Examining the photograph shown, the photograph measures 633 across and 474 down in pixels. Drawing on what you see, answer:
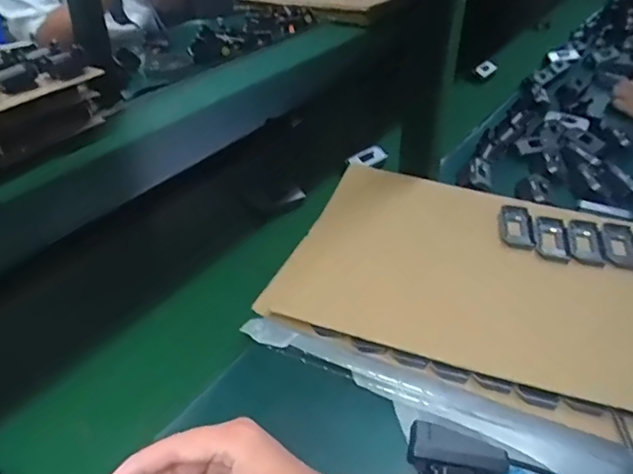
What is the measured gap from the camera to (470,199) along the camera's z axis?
0.670 metres

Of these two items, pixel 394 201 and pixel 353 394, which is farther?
pixel 394 201

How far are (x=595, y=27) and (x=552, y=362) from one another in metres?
0.941

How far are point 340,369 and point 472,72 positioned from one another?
797 mm

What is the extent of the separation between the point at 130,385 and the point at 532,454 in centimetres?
37.7

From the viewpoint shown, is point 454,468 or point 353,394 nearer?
point 454,468

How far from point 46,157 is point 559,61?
106.6 cm

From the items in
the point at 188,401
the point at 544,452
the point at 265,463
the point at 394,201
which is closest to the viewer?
the point at 265,463

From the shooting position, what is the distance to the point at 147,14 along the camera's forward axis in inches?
57.13

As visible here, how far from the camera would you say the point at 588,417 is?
18.00 inches

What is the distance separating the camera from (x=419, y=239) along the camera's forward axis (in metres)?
0.707

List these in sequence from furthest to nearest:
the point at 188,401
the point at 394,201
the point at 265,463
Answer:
the point at 394,201, the point at 188,401, the point at 265,463

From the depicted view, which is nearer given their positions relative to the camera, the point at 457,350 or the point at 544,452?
the point at 544,452

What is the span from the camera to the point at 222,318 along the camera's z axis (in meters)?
0.572

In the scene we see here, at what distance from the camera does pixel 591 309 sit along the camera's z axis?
2.073 feet

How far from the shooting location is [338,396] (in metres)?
0.530

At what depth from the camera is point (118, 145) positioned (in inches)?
39.84

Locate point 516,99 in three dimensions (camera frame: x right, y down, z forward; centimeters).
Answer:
(36.6, -25.2, 98.7)

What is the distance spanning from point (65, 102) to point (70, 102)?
13 mm

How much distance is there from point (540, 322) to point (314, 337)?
0.324m

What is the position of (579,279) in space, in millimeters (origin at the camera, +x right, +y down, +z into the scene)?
(300, 48, 613)

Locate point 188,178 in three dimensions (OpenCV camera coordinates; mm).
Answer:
(-259, -118, 1089)

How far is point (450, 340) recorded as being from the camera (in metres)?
0.767
